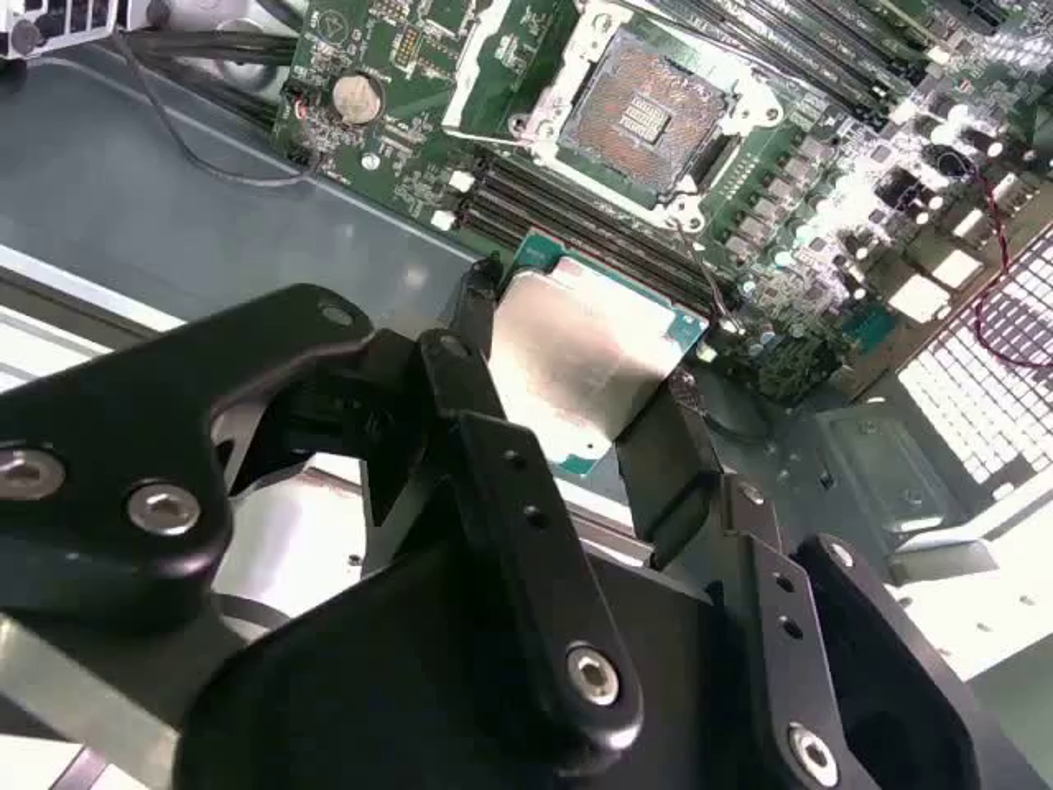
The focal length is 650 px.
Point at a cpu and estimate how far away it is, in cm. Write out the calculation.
Location: (588, 356)
Edge pixels: (507, 290), (643, 404)
Span in pixels = sqrt((643 - 507)^2 + (404 - 290)^2) = 177 px
Actual span: about 4.1 cm
Distance = focal length * actual span / span in pixels = 650 * 4.1 / 177 = 15.1 cm
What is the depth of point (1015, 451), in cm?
24.4
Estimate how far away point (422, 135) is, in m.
0.290
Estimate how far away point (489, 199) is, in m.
0.302
